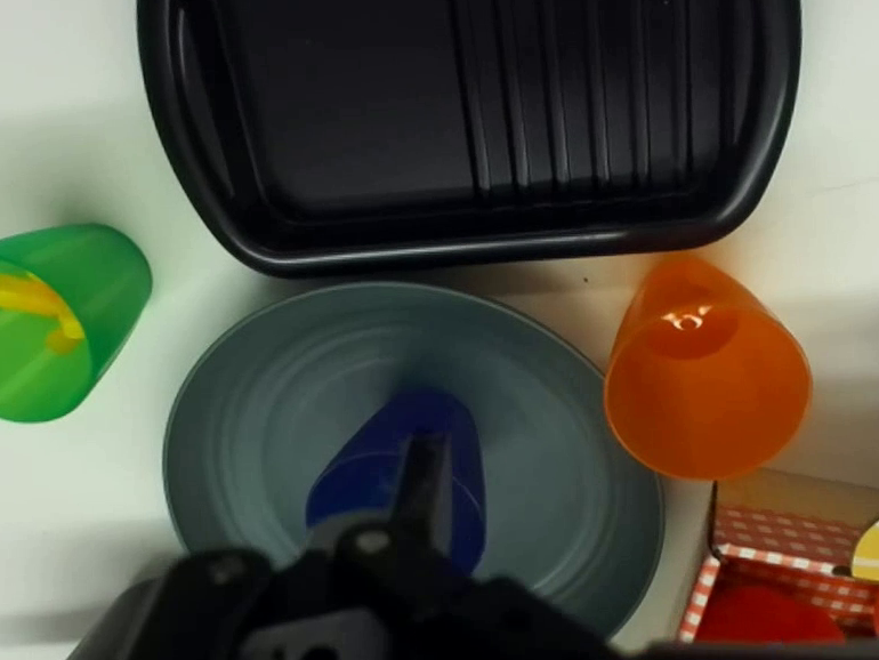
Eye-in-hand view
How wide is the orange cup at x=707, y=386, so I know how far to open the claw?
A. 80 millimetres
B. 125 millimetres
A
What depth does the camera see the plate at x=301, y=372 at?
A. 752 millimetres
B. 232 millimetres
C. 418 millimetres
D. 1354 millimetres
C
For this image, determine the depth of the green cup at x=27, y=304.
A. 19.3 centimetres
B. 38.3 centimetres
B
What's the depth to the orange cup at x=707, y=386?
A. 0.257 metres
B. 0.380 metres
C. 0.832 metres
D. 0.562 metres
B
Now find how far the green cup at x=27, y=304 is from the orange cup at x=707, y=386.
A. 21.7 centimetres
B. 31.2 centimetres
B
